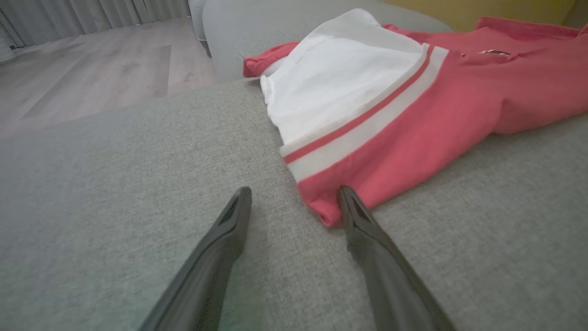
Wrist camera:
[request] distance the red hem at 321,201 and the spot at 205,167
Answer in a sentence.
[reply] The vector from the red hem at 321,201 to the spot at 205,167 has a length of 7.0cm.
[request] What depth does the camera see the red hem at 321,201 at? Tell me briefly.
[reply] The camera depth at the red hem at 321,201 is 9.9cm.
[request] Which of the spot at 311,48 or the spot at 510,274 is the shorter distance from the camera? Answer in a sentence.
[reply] Of the spot at 510,274 and the spot at 311,48, the one nearer the lens is the spot at 510,274.
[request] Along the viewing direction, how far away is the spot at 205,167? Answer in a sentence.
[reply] The estimated depth of the spot at 205,167 from the camera is 12.7cm.
